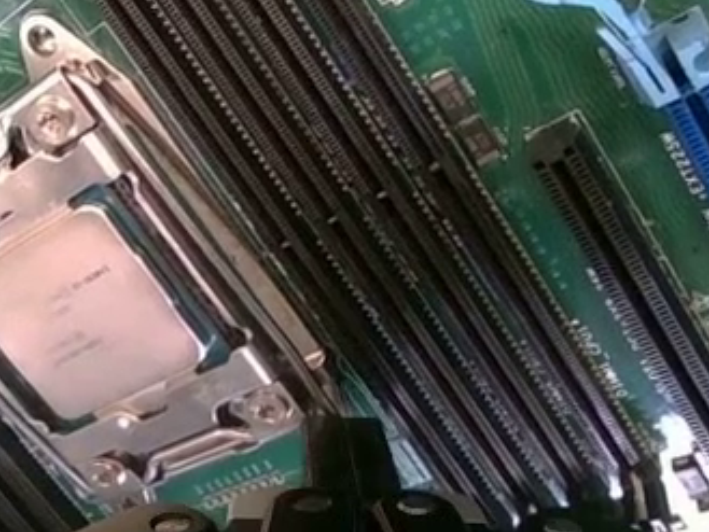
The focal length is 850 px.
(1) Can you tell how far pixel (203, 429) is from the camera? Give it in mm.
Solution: 173 mm
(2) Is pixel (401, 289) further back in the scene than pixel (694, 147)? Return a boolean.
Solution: true
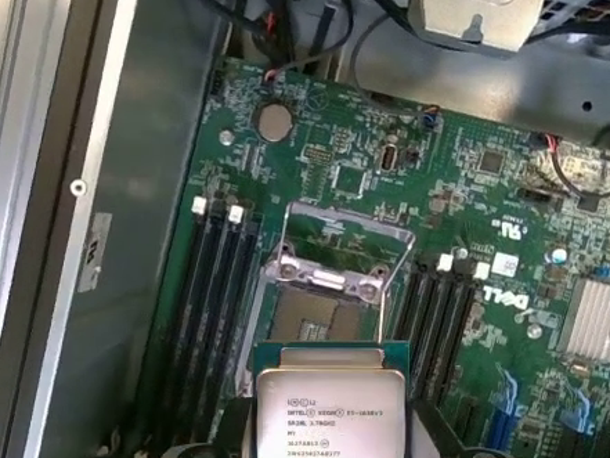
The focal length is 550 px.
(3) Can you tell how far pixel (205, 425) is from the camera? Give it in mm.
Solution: 306 mm
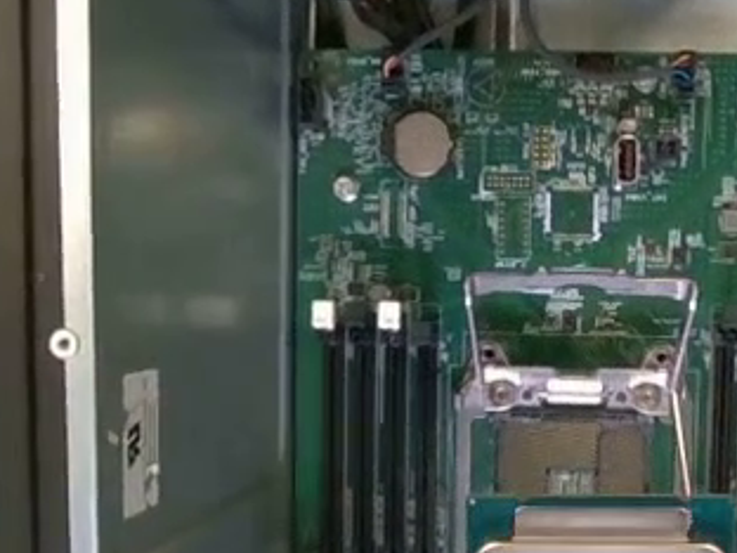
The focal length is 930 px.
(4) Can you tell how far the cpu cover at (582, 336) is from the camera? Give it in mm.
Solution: 290 mm
